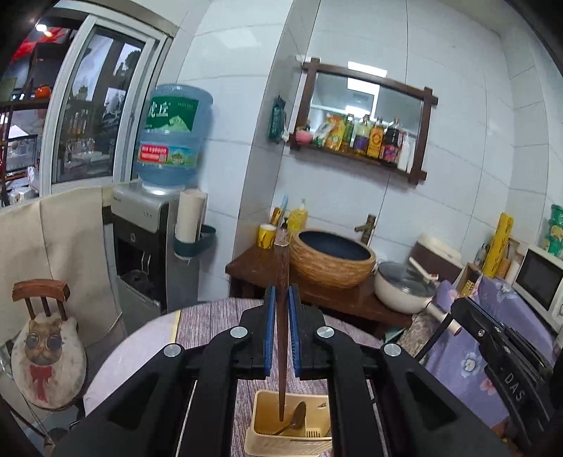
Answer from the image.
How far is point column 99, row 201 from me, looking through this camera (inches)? 24.7
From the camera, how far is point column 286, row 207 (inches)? 46.6
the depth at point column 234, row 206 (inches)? 33.2
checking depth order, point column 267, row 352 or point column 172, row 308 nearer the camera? point column 267, row 352
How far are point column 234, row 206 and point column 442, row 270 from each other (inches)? 38.5
